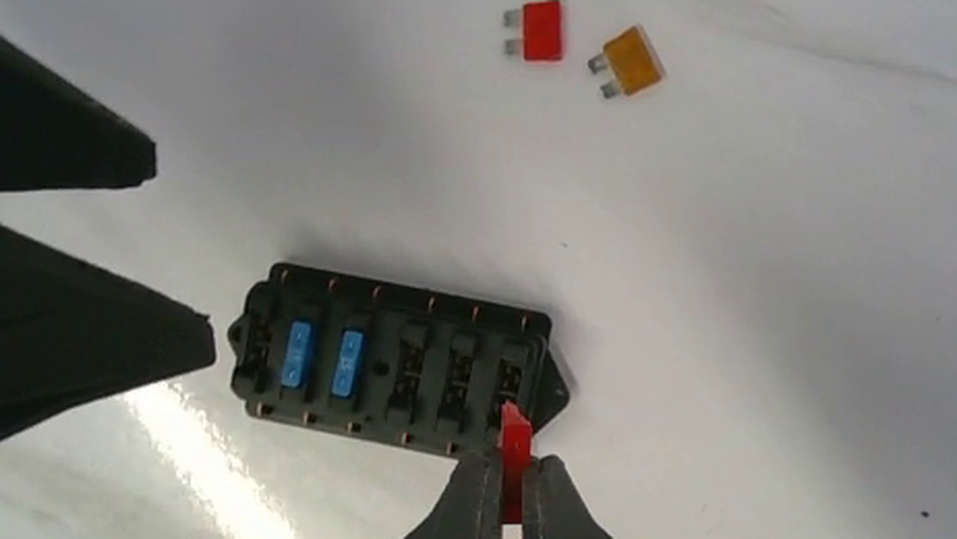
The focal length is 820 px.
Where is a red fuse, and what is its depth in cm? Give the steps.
Pixel: (537, 19)
Opposite edges: (533, 3), (533, 61)
Size in pixels = 61 - 3 = 58 px
Physical size ≈ 1.9 cm
Distance from the camera = focal length × physical size / size in pixels = 820 × 1.9 / 58 = 26.9 cm
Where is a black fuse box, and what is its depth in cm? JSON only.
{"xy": [344, 355], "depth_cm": 23.9}
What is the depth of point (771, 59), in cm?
26.2
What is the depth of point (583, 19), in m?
0.27
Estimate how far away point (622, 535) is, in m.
0.27
